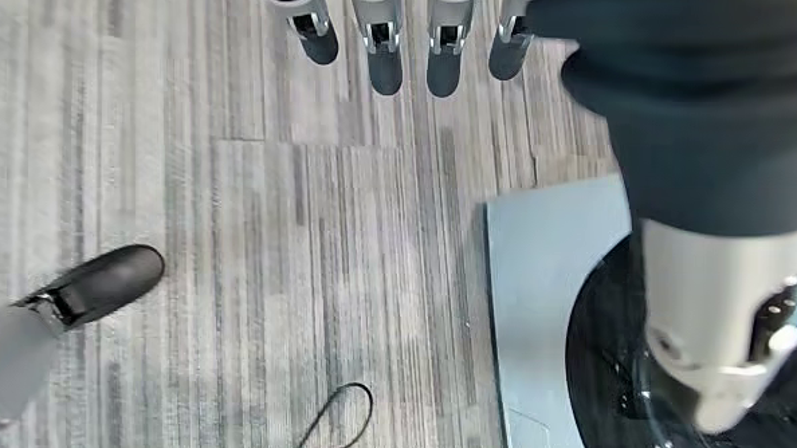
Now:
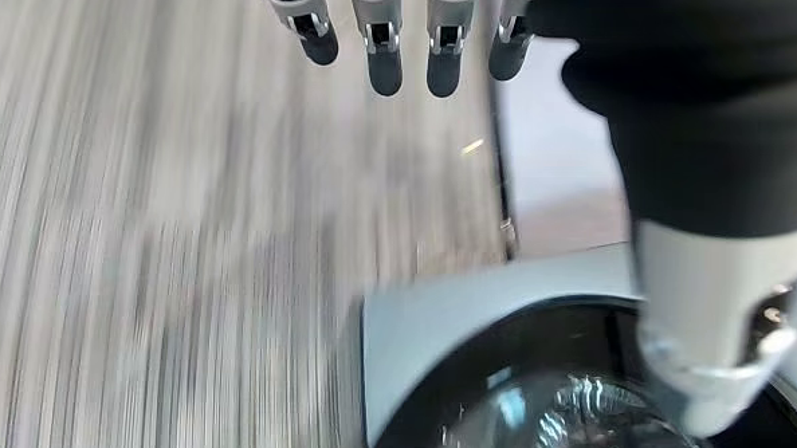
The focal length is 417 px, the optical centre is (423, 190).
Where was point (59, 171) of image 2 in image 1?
[240, 114]
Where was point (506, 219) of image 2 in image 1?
hidden
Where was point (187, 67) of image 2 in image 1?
hidden
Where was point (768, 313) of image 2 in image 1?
on the gripper
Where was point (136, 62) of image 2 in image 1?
hidden
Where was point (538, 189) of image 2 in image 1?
hidden
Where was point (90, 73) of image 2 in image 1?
[246, 22]
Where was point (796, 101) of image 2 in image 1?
on the gripper
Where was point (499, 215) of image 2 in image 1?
hidden
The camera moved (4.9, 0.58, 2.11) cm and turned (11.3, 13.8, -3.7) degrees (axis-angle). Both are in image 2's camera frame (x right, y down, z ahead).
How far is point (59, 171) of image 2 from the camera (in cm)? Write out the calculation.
In image 1: (240, 114)
Lens distortion: small
Without the rotation = (240, 114) rotated by (-11.3, -13.8, 3.7) degrees = (112, 176)
Shift in x = 112 - 59 = 53 px
Pixels from centre = 112 - 423 = -311 px
Depth = (focal length × move right - pixels from centre × move ahead) / shift = (417 × 4.9 - (-311) × 2.11) / 53 = (2043.3 - (-656.21)) / 53 = 2699.51 / 53 = 50.9 cm
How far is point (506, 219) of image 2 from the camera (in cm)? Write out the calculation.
In image 1: hidden, so can't triangulate
Depth ≈ 115.5 cm
